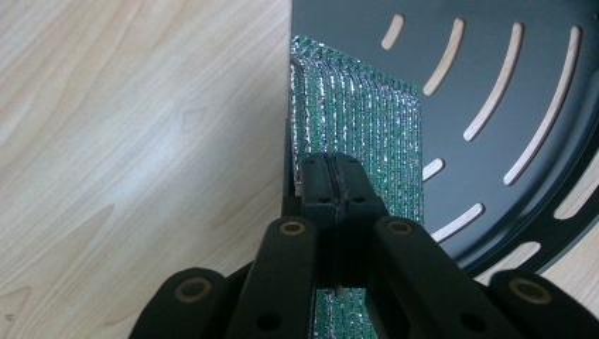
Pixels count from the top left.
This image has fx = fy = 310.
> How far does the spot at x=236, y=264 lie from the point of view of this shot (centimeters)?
The camera is 19.6 cm from the spot at x=236, y=264.
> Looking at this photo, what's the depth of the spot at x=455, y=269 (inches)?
It's 2.4 in away.
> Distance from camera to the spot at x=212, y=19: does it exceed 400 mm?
No.
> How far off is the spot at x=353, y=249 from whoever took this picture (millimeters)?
It's roughly 83 mm from the lens.
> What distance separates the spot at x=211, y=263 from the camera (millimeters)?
That's 195 mm.
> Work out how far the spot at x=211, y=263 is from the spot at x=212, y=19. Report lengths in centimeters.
I get 15.6 cm.
